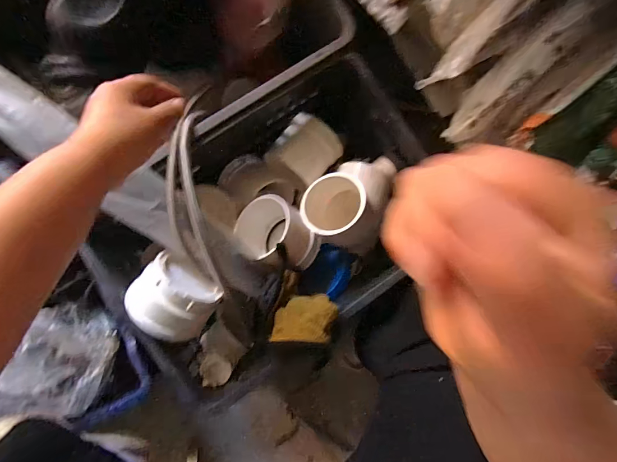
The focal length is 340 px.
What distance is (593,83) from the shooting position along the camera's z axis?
0.33m

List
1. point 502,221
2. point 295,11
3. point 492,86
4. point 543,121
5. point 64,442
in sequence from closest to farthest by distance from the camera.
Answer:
point 502,221 → point 543,121 → point 492,86 → point 64,442 → point 295,11

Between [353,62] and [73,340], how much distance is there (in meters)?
0.62

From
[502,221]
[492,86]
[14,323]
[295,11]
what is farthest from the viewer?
[295,11]

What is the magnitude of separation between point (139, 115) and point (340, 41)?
336 mm

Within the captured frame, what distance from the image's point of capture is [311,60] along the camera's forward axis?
0.51 metres

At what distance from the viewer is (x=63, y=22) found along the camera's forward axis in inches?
18.18

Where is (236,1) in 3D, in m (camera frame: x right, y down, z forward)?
(-0.115, -0.367, 0.550)

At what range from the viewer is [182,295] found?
0.44m

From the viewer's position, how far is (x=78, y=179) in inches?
10.05

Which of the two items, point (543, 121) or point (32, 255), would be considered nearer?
point (32, 255)

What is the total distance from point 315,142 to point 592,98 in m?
0.36

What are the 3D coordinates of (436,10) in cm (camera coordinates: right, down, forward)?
(13.4, -23.2, 36.1)

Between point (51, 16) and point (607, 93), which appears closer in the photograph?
point (607, 93)

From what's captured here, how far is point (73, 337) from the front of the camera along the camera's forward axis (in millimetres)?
536

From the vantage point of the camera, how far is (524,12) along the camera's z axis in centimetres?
35.0

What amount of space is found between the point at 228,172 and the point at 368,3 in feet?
1.15

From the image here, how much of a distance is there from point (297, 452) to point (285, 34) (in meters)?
0.81

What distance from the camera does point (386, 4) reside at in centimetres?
38.8

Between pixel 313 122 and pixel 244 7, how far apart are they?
0.21m

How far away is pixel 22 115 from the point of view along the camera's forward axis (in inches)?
17.28

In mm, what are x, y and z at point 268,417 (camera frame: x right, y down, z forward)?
(-84, 395, 728)

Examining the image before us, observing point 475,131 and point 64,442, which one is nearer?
point 475,131
